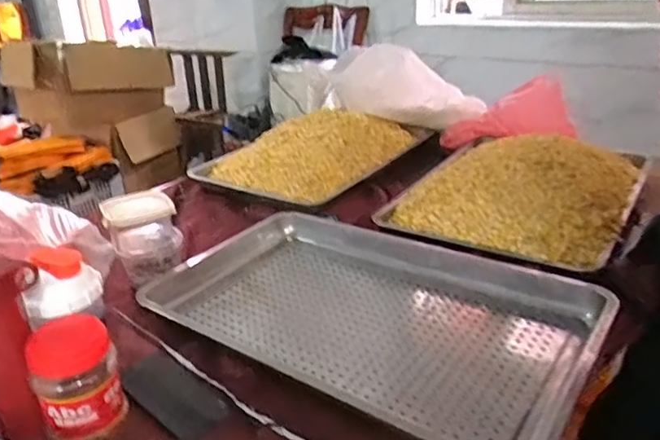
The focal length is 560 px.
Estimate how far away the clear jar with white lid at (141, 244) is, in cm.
97.8
